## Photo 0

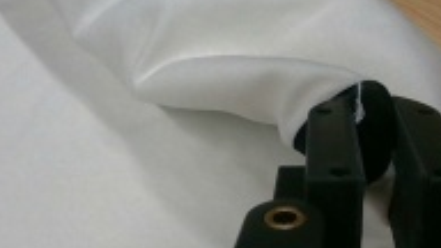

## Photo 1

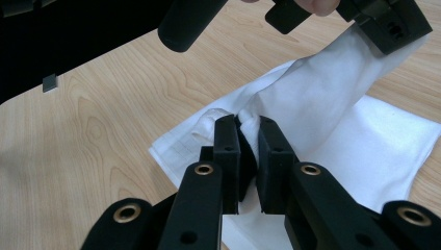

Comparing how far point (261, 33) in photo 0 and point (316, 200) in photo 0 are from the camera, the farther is point (261, 33) in photo 0.
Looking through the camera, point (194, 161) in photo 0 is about 18.1 centimetres away.
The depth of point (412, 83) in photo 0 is 11.7 centimetres.
